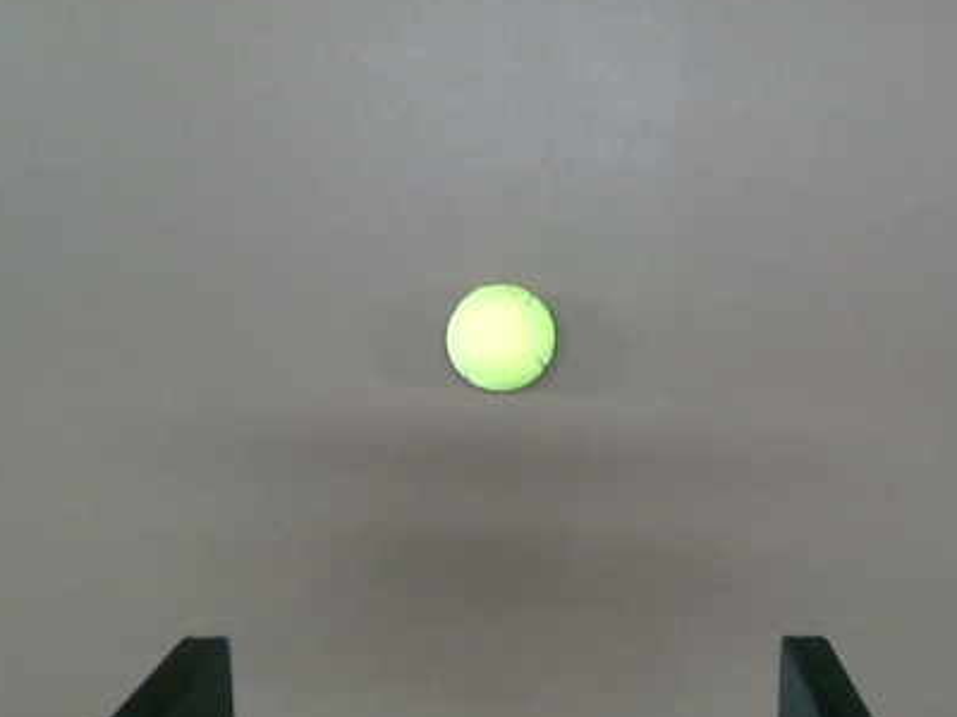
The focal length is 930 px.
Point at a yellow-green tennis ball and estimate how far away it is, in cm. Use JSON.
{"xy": [498, 326], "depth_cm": 55.5}
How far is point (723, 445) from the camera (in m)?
0.612
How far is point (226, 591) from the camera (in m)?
0.618
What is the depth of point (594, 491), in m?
0.614
